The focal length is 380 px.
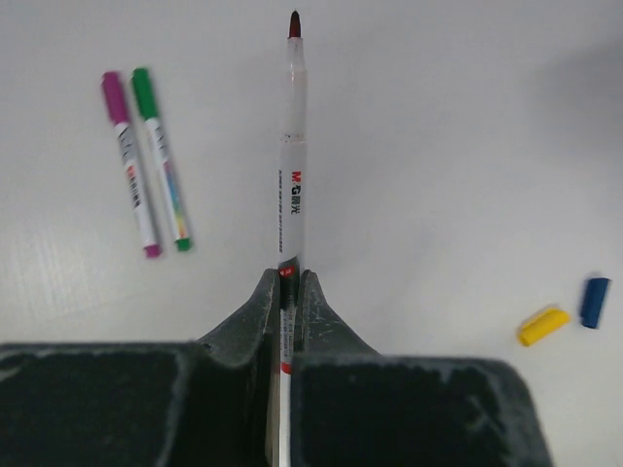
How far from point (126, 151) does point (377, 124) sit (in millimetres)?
193

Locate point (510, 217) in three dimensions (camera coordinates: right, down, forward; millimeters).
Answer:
(163, -15, 309)

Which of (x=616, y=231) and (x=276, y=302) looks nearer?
(x=276, y=302)

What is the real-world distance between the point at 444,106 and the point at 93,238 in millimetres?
292

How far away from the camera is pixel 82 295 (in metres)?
0.255

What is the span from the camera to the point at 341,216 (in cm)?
29.0

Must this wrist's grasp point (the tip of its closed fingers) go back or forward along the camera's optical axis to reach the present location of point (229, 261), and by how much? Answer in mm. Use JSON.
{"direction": "forward", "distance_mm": 123}

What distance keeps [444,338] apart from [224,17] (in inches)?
12.13

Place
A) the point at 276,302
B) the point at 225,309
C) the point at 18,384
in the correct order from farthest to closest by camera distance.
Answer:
1. the point at 225,309
2. the point at 276,302
3. the point at 18,384

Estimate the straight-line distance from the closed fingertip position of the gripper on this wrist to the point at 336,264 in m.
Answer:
0.134

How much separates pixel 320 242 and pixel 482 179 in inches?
5.76

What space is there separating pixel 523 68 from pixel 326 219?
23.3cm

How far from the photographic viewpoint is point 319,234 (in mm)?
285

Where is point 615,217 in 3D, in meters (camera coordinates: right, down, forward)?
(0.262, -0.016, 0.323)

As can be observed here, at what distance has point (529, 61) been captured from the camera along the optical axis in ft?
1.124

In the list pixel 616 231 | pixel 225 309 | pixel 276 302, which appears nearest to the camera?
pixel 276 302

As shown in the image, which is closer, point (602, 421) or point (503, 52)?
point (602, 421)

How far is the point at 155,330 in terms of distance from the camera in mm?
256

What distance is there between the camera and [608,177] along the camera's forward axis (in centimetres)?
33.0

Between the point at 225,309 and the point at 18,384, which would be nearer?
the point at 18,384

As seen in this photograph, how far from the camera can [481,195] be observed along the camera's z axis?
0.309m

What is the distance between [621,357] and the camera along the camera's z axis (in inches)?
11.77

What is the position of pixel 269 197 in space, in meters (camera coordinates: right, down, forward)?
(-0.031, -0.029, 0.285)

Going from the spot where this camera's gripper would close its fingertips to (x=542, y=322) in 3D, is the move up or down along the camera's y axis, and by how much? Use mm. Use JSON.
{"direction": "down", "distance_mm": 48}

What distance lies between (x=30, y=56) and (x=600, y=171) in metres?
0.472

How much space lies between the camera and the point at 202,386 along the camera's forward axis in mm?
47

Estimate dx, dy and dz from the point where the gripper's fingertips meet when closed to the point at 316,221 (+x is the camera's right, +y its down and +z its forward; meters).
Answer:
(0.004, -0.030, 0.137)
